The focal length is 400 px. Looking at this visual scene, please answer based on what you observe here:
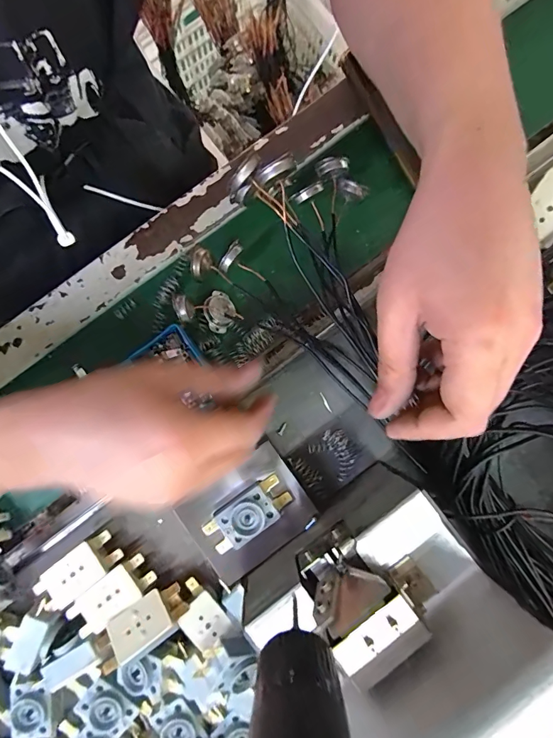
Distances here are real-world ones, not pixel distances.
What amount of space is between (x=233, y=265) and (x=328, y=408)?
0.136 meters

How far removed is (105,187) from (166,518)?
0.265 m

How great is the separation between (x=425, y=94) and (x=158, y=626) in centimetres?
33.8

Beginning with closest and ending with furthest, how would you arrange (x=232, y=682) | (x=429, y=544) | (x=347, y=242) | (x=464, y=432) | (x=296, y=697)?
(x=296, y=697)
(x=464, y=432)
(x=429, y=544)
(x=232, y=682)
(x=347, y=242)

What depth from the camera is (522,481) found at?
309 mm

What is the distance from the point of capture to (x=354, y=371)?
29.8 centimetres

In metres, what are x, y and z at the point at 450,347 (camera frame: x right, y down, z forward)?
(0.074, -0.009, 0.169)

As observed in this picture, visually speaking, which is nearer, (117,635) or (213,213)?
(117,635)

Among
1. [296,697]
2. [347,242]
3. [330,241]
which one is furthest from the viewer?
[347,242]

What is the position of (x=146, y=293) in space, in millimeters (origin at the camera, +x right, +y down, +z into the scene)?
(-108, -63, 331)

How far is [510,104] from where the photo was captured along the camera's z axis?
0.187 metres

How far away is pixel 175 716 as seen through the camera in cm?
26.8

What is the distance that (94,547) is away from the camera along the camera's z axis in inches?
10.72

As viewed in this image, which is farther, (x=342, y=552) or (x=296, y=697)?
(x=342, y=552)

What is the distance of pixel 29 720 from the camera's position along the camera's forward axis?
0.864 feet

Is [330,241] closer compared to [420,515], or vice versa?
[420,515]

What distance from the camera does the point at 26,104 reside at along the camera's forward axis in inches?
8.56

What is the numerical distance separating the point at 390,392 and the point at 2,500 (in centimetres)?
31.6

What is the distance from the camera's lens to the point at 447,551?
22.2cm

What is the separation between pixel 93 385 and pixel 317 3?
0.922 meters

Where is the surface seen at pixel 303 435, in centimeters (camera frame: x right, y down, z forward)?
(2.1, 5.1, 30.0)

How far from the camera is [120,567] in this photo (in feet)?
0.895

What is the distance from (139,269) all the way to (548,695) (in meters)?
0.352
